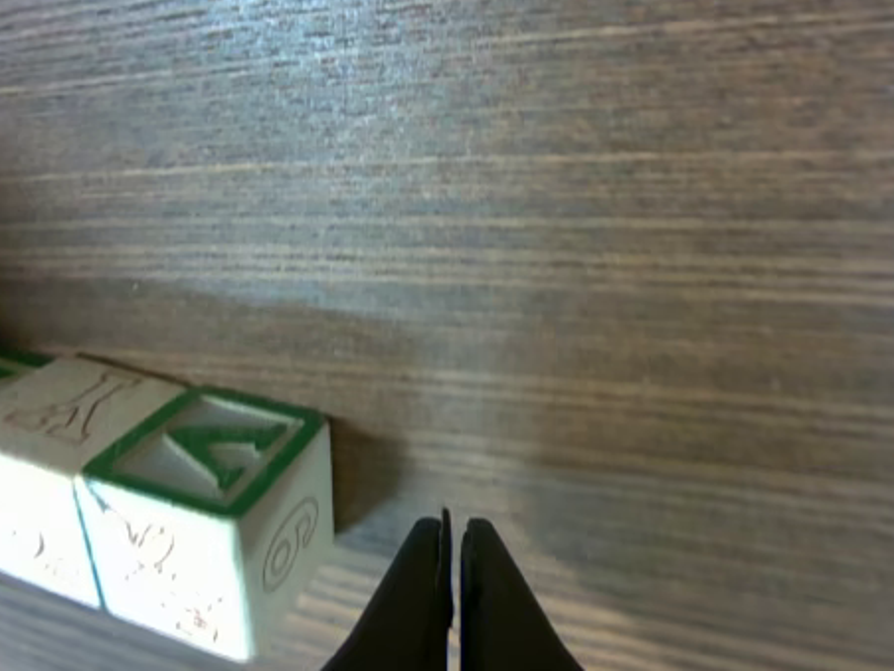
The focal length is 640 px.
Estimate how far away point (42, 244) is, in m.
0.12
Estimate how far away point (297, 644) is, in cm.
14.7
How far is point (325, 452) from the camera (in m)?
0.12
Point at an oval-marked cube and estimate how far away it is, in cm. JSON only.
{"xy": [208, 491], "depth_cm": 9.6}
